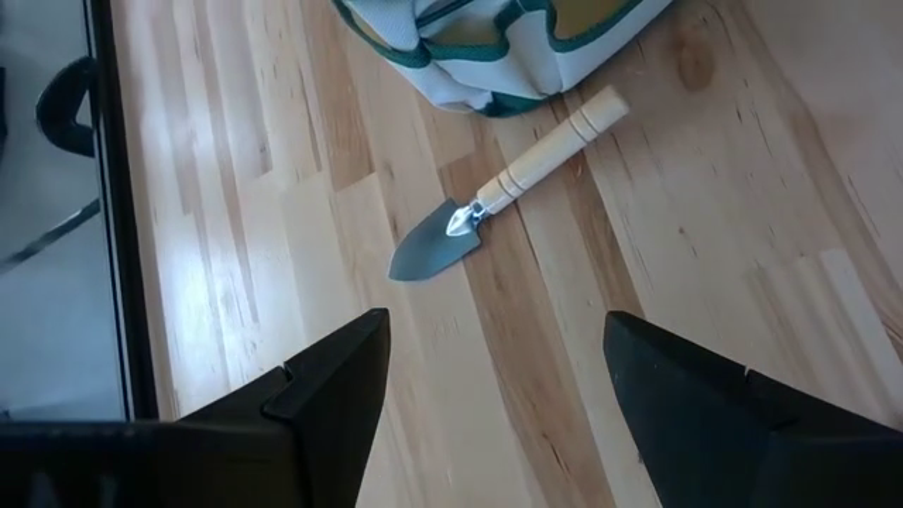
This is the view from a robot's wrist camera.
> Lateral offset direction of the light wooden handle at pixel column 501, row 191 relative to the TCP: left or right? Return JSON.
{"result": "right"}
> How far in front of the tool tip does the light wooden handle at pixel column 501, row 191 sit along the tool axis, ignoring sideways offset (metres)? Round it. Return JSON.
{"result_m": 0.16}
